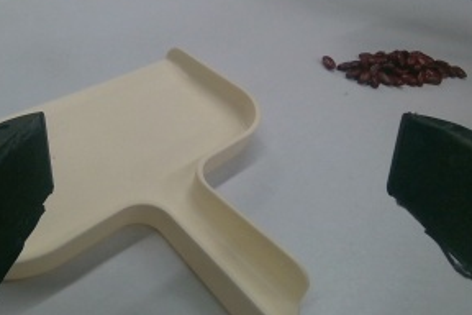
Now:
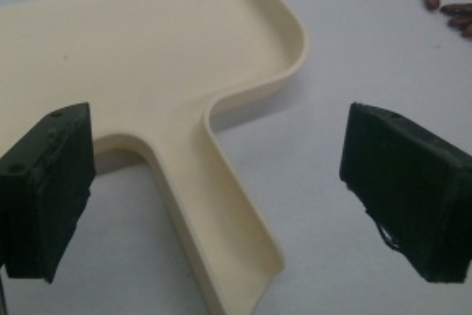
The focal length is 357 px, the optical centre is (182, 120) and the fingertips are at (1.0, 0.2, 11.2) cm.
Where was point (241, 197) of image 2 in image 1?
[254, 234]
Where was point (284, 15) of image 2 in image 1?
[231, 88]
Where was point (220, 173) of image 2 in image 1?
[228, 220]
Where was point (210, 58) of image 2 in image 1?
[182, 132]
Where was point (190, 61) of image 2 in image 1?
[167, 137]
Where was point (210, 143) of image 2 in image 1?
[212, 196]
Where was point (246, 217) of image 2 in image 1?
[263, 251]
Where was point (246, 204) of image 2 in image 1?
[261, 238]
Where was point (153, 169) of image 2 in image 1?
[165, 235]
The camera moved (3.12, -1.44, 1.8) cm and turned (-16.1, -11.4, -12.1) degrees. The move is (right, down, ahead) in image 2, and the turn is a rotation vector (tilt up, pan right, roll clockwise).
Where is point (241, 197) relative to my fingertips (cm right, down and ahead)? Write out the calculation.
Same point in image 1: (254, 234)
Lens distortion: small
With the camera's turn undone = (254, 234) rotated by (16.1, 11.4, 12.1) degrees = (310, 154)
Disparity in x = 310 - 241 = 69 px
Pixels from centre = 310 - 182 = 128 px
Depth = (focal length * move right - pixels from centre * move ahead) / disparity = (357 * 3.12 - 128 * 1.8) / 69 = (1113.84 - 230.4) / 69 = 883.44 / 69 = 12.8 cm
Right of the camera = (x - centre x) * depth / focal length = (241 - 182) * 12.8 / 357 = 2.1 cm
Down from the camera = (y - centre y) * depth / focal length = (197 - 120) * 12.8 / 357 = 2.8 cm
Offset = (right, down, depth) - fingertips = (2.1, 2.8, 12.8) - (1.0, 0.2, 11.2) = (1.1, 2.6, 1.6) cm
Between the fingers? no
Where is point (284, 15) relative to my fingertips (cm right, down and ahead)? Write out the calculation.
Same point in image 1: (231, 88)
Lens distortion: small
With the camera's turn undone = (231, 88) rotated by (16.1, 11.4, 12.1) degrees = (330, -2)
Disparity in x = 330 - 284 = 46 px
Pixels from centre = 330 - 182 = 148 px
Depth = (focal length * move right - pixels from centre * move ahead) / disparity = (357 * 3.12 - 148 * 1.8) / 46 = (1113.84 - 266.4) / 46 = 847.44 / 46 = 18.4 cm
Right of the camera = (x - centre x) * depth / focal length = (284 - 182) * 18.4 / 357 = 5.3 cm
Down from the camera = (y - centre y) * depth / focal length = (15 - 120) * 18.4 / 357 = -5.4 cm
Offset = (right, down, depth) - fingertips = (5.3, -5.4, 18.4) - (1.0, 0.2, 11.2) = (4.3, -5.6, 7.2) cm
Between the fingers? no
